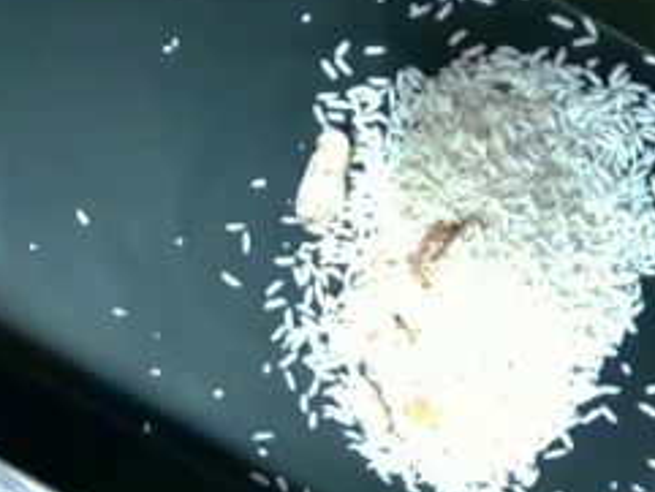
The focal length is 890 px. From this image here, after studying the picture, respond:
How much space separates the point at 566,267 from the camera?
0.249 meters

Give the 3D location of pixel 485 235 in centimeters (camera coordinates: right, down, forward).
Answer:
(4.4, -0.3, 24.9)

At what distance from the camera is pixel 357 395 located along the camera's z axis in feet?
0.834

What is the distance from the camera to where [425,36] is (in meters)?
0.247

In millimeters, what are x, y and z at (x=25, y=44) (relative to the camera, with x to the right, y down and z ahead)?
(-87, -58, 250)

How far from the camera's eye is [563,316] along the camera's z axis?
251mm

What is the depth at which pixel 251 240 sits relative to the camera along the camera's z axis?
25.3 centimetres

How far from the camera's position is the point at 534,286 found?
250 millimetres

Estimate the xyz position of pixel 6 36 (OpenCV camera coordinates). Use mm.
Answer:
(-92, -60, 250)

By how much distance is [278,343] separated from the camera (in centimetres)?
25.5

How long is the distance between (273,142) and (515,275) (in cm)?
7.8

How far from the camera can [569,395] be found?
0.253 metres

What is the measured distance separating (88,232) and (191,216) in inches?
1.21

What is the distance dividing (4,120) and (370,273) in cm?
11.4

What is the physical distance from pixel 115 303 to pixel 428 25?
11.9 cm

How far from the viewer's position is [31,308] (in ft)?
0.840

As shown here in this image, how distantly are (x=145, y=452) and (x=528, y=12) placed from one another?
16.6 cm

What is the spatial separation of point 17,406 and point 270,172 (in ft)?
0.318
